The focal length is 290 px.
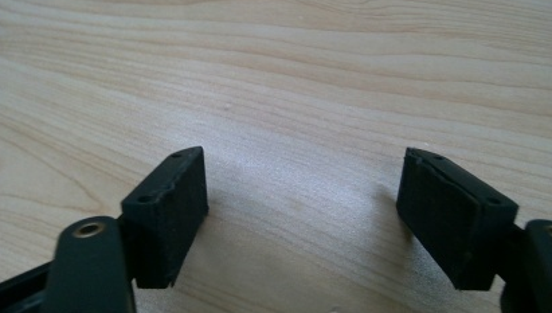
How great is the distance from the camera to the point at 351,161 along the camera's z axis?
113mm

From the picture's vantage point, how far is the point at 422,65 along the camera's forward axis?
13.7 cm

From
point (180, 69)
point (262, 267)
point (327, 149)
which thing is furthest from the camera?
point (180, 69)

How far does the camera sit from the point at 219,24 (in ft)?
0.50

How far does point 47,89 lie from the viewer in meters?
0.13

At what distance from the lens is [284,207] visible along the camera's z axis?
0.343 ft

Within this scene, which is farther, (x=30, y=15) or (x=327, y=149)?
(x=30, y=15)

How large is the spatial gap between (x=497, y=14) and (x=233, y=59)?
14.4 centimetres

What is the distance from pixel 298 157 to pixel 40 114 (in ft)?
0.37

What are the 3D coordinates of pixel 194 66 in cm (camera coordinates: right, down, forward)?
(-3.8, -4.2, 13.7)

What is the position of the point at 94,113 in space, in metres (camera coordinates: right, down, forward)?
(-0.077, -0.018, 0.125)

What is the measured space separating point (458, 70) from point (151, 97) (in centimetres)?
14.2

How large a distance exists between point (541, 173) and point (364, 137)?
68 millimetres

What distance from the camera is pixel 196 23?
15.2 cm

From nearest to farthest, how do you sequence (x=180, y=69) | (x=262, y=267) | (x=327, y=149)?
(x=262, y=267), (x=327, y=149), (x=180, y=69)

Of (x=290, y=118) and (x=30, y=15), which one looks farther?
(x=30, y=15)

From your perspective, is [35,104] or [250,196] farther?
[35,104]

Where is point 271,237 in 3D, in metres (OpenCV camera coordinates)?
(-0.001, 0.027, 0.100)

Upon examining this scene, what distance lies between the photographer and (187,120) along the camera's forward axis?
0.12m

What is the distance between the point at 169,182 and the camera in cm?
6.9

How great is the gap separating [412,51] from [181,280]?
0.464ft

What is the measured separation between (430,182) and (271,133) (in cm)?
6.3

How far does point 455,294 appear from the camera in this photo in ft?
0.30
